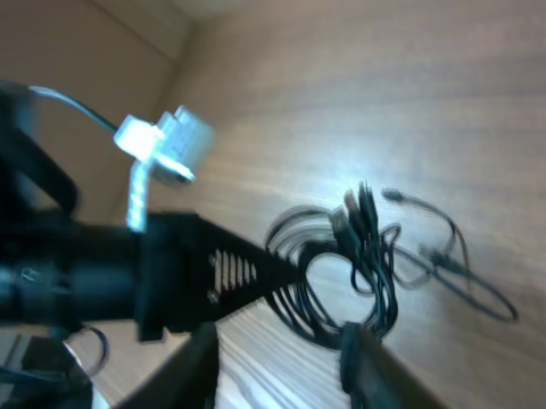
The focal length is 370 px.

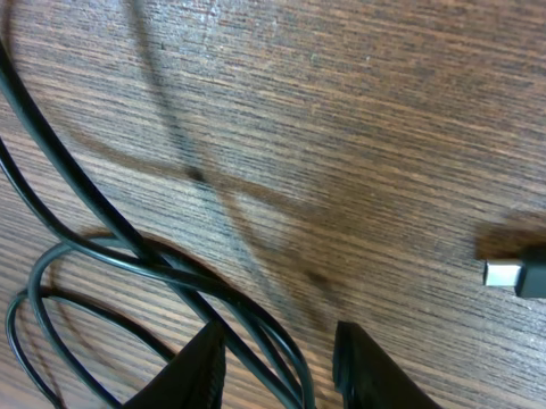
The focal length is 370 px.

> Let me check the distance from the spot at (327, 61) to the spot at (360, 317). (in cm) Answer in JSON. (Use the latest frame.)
{"estimate_cm": 7}
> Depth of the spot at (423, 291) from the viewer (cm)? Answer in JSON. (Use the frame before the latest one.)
{"estimate_cm": 35}
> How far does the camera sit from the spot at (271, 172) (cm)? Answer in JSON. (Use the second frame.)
{"estimate_cm": 9}
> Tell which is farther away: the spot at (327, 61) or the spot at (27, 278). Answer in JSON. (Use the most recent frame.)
{"estimate": "spot at (27, 278)"}
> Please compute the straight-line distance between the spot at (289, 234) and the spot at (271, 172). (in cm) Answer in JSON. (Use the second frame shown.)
{"estimate_cm": 2}
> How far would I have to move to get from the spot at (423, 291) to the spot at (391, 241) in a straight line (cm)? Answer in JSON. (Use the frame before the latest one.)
{"estimate_cm": 6}
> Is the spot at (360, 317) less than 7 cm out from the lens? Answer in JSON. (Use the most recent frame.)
{"estimate": false}
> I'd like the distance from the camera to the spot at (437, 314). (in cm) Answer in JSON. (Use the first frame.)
{"estimate_cm": 34}
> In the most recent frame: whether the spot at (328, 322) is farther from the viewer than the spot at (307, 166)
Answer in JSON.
{"estimate": true}
